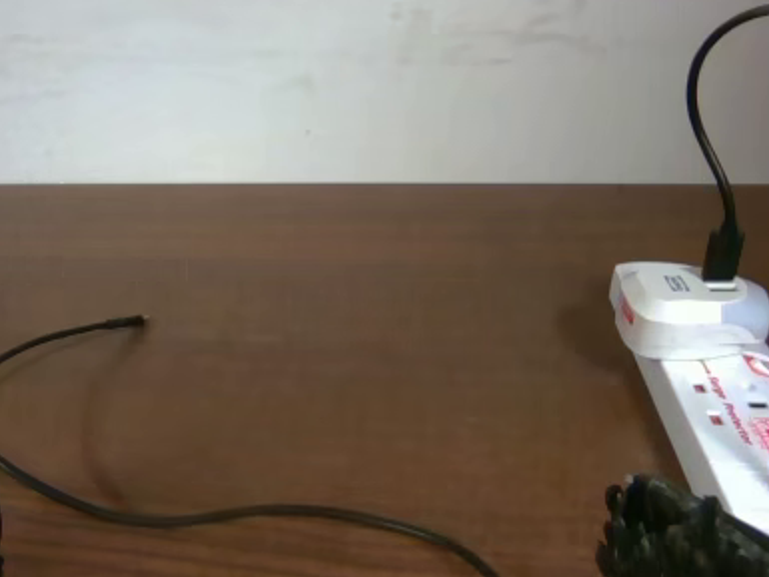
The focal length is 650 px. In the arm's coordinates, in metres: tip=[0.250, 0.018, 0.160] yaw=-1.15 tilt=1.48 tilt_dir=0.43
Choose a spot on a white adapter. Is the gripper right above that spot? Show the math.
White adapter: at (744, 424)
Spot straight below the gripper: below the picture
Offset right in the picture ≈ 0.191 m
Offset up in the picture ≈ 0.159 m
Picture right, in the arm's axes = (cos(yaw), sin(yaw)) = (cos(-1.15), sin(-1.15)) = (0.408, -0.913)
Picture up, in the arm's axes = (-sin(yaw), cos(yaw)) = (0.913, 0.408)
Move = offset right × picture right + offset up × picture up = 0.191 × (0.408, -0.913) + 0.159 × (0.913, 0.408) = (0.223, -0.110) m
Target = tip + move = (0.250, 0.018) + (0.223, -0.110) = (0.473, -0.092) m
Length of the move = √(0.223² + (-0.110)²) = 0.249 m
Lined up (within 0.02 m)? 0.249 ≥ 0.02, so no
